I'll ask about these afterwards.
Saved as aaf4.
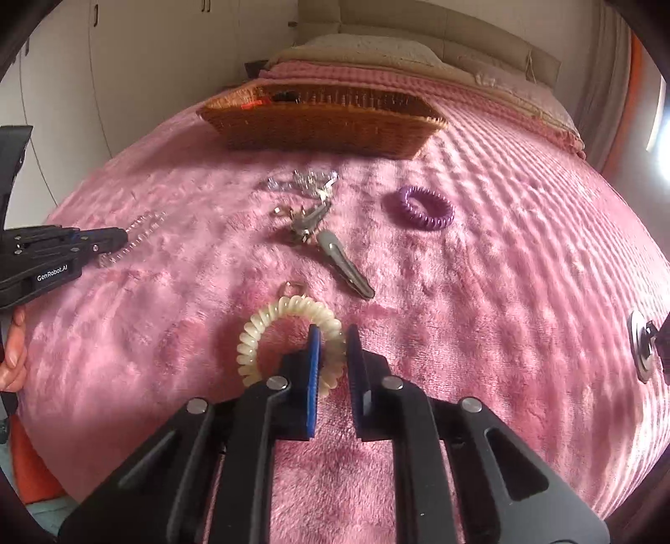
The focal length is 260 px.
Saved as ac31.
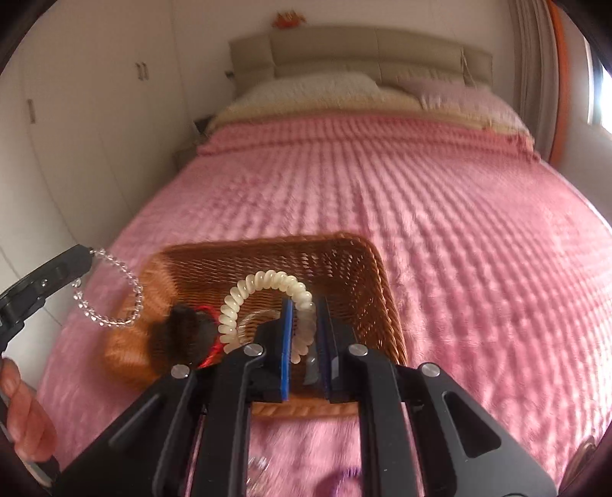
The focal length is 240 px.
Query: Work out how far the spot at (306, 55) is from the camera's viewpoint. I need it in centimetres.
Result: 112.4 cm
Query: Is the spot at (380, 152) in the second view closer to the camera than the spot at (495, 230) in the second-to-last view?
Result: no
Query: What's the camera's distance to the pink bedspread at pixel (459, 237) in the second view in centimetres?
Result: 32.9 cm
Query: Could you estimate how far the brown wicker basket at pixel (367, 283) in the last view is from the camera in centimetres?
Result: 22.7 cm
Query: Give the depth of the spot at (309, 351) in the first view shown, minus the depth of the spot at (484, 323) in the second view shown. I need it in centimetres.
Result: -11.4 cm
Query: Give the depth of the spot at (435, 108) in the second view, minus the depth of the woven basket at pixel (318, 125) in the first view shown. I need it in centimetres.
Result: 56.2 cm
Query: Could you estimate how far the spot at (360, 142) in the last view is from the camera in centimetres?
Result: 71.7 cm
